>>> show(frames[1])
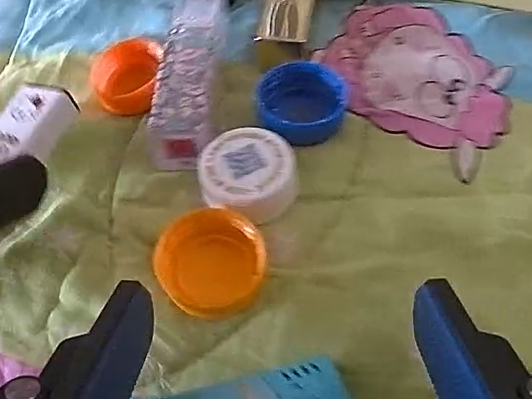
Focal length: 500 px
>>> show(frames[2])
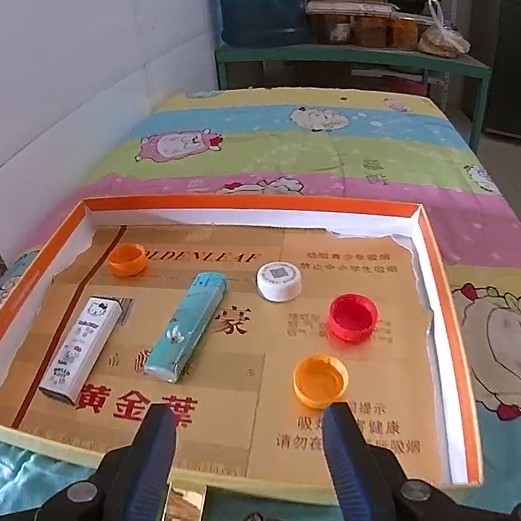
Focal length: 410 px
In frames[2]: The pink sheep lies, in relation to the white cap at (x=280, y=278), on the left side of it in the image.
